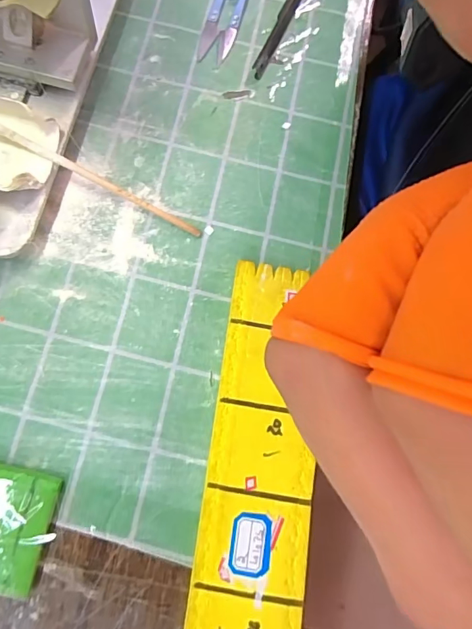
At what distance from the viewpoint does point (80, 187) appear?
276 millimetres

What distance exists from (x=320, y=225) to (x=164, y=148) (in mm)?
118

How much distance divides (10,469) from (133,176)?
0.622ft

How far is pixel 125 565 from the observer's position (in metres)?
0.254

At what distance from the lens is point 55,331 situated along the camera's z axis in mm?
263

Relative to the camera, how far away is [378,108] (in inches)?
15.98

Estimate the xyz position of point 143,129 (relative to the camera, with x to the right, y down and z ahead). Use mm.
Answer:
(-64, -129, 287)

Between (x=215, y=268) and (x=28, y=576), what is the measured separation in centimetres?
19.4

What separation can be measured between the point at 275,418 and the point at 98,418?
0.332 ft

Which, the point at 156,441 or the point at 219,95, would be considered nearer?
the point at 156,441

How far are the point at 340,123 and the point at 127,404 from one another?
238mm

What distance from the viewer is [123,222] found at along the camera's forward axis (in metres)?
0.277

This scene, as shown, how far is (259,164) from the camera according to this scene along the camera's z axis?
29.6 cm

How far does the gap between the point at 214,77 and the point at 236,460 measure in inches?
9.97

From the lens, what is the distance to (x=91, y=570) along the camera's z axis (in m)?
0.252

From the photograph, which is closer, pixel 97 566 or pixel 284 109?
pixel 97 566

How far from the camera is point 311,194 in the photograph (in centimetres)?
29.8

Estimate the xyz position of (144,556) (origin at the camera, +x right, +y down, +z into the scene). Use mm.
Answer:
(-51, 129, 257)

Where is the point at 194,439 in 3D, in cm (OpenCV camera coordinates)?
(-2.5, 7.0, 26.6)

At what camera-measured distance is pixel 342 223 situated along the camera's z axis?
0.300 meters

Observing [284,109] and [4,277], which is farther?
[284,109]
